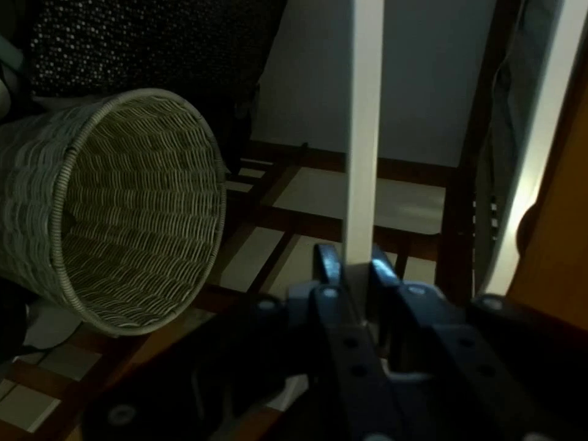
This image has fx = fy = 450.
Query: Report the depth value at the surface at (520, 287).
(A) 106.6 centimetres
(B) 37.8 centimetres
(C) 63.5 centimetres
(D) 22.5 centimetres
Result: (B)
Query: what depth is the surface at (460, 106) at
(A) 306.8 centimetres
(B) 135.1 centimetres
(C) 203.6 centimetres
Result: (B)
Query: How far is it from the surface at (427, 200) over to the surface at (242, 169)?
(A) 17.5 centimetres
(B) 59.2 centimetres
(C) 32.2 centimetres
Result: (B)
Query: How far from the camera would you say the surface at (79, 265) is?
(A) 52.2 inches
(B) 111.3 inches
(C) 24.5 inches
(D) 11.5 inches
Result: (C)
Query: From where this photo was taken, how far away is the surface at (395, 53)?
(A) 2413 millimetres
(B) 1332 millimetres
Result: (B)
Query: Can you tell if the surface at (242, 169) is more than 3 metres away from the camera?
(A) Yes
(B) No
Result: (B)
